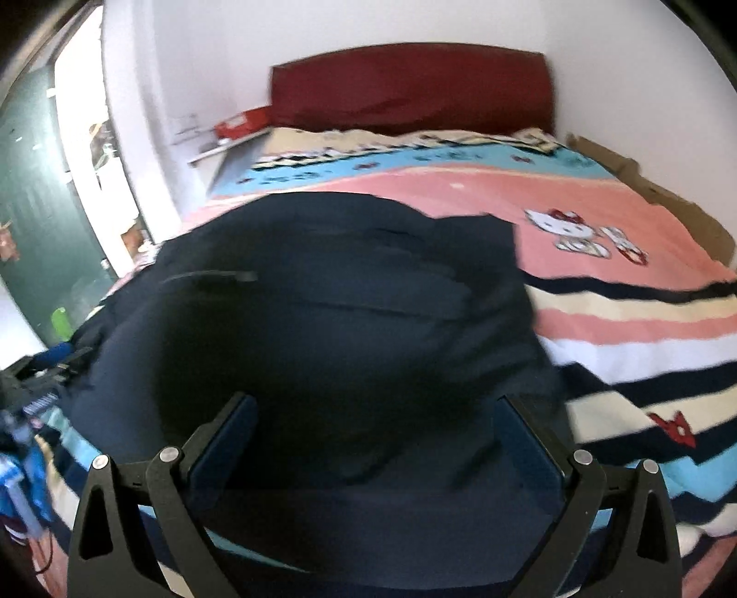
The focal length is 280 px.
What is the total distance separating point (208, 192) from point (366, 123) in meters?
0.856

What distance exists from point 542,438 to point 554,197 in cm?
71.4

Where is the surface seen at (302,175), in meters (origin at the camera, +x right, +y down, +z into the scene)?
(-0.253, -0.481, 0.888)

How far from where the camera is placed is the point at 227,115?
1150 millimetres

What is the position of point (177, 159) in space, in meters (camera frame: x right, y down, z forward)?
(-0.903, -0.698, 0.920)

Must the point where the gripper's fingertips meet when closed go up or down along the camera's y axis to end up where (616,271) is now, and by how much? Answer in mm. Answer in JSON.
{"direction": "up", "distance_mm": 103}

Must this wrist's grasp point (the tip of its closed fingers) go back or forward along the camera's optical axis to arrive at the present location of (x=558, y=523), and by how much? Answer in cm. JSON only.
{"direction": "back", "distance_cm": 8.9}

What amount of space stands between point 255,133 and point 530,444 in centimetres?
157.5

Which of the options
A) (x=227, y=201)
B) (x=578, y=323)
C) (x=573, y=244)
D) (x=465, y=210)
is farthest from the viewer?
(x=227, y=201)

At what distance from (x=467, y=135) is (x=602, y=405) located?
1190 mm

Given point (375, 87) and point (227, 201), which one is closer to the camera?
point (227, 201)

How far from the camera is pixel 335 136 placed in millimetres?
1142

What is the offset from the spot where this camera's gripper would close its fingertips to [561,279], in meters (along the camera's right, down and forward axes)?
(0.262, -0.083, 0.210)

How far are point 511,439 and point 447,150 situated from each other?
40.99 inches

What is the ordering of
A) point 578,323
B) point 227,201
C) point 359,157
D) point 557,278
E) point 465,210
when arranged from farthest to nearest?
1. point 359,157
2. point 227,201
3. point 465,210
4. point 557,278
5. point 578,323

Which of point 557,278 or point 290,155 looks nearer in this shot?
point 557,278

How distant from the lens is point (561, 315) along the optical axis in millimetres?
284

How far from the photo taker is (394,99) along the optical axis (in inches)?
41.96

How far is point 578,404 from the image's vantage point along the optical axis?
0.662 ft

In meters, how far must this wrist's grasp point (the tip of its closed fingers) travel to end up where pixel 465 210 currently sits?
0.496

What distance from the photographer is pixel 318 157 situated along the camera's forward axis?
102.0 centimetres

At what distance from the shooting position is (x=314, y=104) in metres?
1.111

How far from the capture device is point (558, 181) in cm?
65.0

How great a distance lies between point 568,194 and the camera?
578 mm

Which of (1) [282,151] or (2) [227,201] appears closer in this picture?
(2) [227,201]

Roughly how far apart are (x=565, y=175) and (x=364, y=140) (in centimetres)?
83.7

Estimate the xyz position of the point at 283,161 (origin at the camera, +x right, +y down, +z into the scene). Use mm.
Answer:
(-393, -642, 1040)
